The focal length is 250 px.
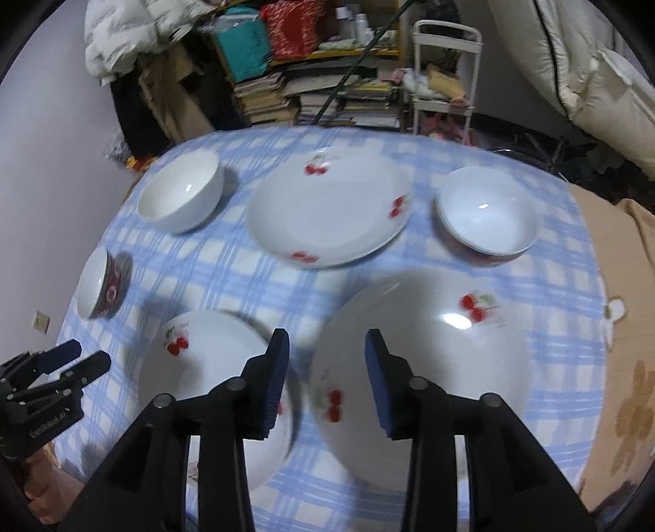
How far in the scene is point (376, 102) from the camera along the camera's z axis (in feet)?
2.744

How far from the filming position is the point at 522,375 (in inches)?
6.21

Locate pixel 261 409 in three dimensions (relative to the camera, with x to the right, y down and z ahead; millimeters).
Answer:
(-19, 40, 63)

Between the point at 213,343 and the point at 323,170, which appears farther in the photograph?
the point at 323,170

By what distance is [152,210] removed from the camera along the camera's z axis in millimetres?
300

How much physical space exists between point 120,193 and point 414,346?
1.414 metres

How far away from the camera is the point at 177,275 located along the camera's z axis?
0.912ft

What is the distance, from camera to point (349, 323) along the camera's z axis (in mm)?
206

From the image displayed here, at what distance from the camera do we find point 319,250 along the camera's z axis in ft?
0.856

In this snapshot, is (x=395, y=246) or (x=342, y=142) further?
(x=342, y=142)

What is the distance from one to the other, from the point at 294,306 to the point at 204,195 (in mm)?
175

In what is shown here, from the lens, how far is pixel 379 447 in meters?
0.171

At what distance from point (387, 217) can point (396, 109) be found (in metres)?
0.863

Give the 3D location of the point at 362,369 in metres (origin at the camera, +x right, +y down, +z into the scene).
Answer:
(0.032, 0.085, 0.208)

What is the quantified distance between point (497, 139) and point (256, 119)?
1138 millimetres

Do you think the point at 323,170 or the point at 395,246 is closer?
the point at 395,246

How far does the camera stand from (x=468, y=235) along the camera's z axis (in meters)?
0.243
